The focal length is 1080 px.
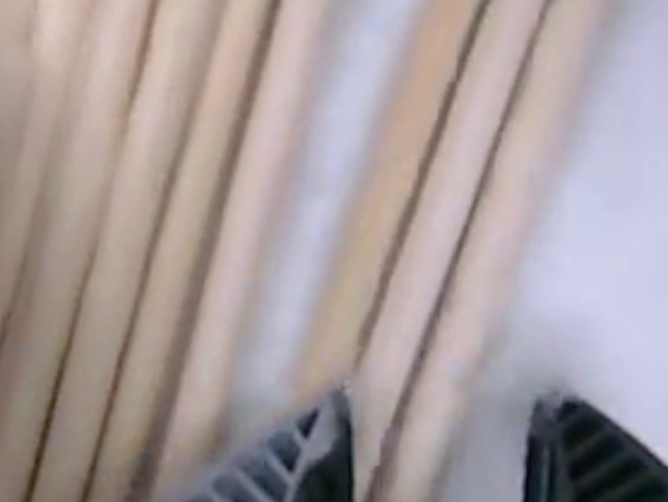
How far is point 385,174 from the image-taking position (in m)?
0.120

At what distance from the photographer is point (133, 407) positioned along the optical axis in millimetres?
133

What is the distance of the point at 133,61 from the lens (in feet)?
0.384

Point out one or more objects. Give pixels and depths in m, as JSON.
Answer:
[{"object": "loose wooden chopsticks", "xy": [203, 138], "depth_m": 0.120}]

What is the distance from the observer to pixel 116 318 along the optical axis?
0.128 metres

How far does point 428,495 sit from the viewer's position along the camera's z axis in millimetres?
132

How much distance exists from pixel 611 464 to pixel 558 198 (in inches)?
1.17

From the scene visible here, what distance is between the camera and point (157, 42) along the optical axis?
116 millimetres

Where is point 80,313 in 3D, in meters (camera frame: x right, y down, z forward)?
(-0.029, 0.007, 0.128)

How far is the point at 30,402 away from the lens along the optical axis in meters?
0.132

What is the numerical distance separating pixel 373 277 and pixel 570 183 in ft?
0.081

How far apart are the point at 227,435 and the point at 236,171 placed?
0.034 metres

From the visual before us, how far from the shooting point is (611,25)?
114 millimetres

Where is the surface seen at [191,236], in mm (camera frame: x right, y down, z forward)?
(-16, -2, 124)
